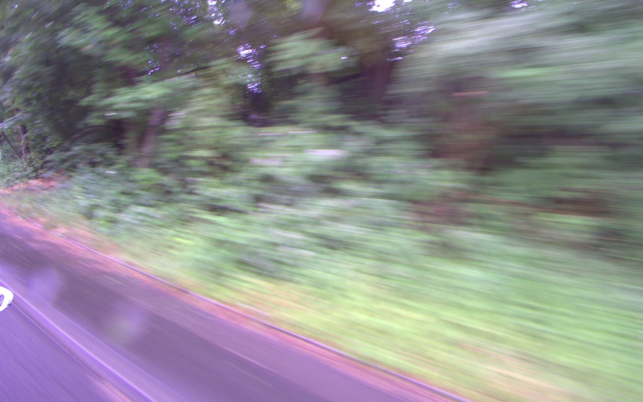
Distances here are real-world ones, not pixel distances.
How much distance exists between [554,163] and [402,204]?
7.00ft

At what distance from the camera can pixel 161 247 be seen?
18.5 feet

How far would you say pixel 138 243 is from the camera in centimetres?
568

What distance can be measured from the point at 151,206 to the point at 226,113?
8.12 ft

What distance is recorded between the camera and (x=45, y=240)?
6.59m

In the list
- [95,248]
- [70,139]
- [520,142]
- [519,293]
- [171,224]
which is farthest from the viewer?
[70,139]

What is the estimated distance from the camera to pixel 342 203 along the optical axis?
5326 mm

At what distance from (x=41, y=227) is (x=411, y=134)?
8.39 metres

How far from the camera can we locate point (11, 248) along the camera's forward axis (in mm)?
5855

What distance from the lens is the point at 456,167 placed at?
552 centimetres

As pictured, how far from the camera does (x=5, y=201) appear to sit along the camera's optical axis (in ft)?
32.5

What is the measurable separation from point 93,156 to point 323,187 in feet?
25.4

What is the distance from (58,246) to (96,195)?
1437 millimetres

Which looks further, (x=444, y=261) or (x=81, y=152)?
(x=81, y=152)

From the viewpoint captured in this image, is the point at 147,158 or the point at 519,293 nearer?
the point at 519,293

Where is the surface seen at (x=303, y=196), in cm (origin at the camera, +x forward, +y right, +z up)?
(489, -29, 19)

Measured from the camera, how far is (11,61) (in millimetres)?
7223

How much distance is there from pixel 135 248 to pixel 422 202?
473 cm

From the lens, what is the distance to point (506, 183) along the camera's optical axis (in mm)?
4769

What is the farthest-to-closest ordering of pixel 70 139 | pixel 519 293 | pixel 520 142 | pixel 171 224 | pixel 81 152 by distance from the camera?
1. pixel 70 139
2. pixel 81 152
3. pixel 171 224
4. pixel 520 142
5. pixel 519 293

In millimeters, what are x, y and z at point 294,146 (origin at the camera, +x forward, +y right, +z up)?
(4988, -423, 927)

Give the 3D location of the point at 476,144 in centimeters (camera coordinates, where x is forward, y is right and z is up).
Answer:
(526, 244, 100)

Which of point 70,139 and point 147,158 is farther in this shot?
point 70,139
